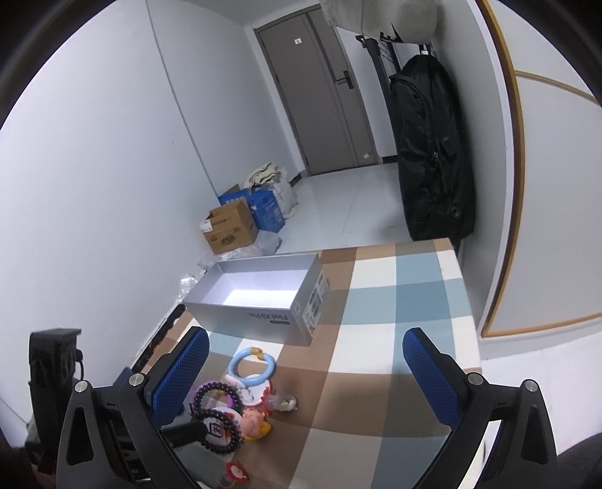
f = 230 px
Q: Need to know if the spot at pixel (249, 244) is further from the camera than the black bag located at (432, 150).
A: Yes
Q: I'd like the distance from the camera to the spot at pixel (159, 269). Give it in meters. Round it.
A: 1.00 m
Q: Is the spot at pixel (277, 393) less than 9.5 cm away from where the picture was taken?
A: No
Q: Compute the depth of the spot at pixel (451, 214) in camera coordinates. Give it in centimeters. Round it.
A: 39 cm
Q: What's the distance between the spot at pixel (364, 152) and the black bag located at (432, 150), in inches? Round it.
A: 85 in
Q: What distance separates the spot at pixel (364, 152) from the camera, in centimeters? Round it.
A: 224 cm
